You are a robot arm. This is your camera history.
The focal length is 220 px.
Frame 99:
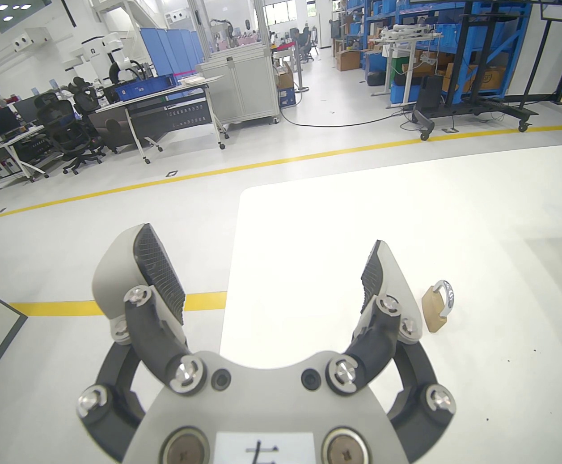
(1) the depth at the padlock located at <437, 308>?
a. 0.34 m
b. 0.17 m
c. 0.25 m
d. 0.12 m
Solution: c.
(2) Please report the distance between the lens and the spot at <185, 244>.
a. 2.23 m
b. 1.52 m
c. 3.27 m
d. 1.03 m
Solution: b.
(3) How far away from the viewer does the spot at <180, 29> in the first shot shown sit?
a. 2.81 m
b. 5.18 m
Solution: b.
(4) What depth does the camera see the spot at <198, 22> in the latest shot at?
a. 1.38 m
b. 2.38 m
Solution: b.
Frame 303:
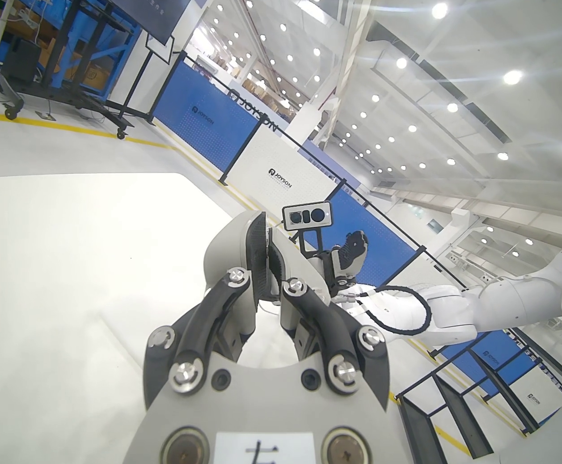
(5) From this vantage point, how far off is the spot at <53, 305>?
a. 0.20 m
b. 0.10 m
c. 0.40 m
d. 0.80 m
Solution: a.
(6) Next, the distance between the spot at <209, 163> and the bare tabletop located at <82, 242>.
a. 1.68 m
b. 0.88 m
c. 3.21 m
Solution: c.
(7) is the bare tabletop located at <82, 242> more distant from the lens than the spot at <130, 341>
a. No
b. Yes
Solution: b.
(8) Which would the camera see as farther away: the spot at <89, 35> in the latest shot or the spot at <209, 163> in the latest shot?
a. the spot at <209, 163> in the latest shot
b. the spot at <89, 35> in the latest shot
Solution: a.
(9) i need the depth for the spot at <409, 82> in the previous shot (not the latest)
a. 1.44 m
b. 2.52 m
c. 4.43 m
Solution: b.
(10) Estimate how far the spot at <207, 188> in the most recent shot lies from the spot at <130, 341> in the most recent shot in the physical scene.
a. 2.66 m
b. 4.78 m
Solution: a.
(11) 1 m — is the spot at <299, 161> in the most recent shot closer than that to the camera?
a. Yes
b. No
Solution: b.
